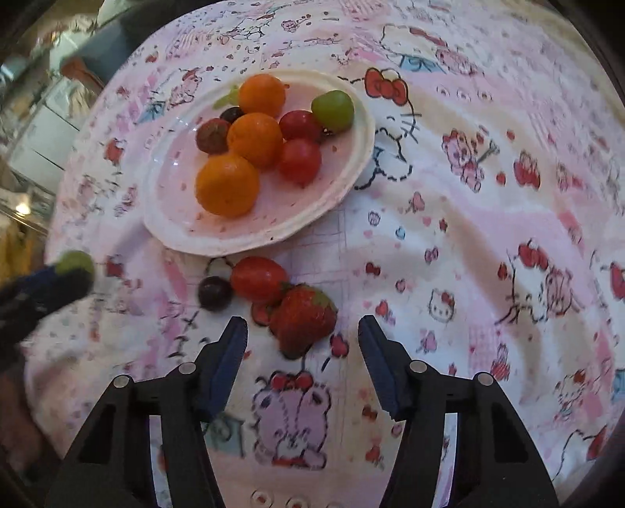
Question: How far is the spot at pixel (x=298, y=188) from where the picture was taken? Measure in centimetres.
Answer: 16.4 cm.

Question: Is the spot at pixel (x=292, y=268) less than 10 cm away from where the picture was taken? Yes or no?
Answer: No.

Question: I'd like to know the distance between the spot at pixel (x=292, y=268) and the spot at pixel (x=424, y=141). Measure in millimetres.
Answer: 135 mm.

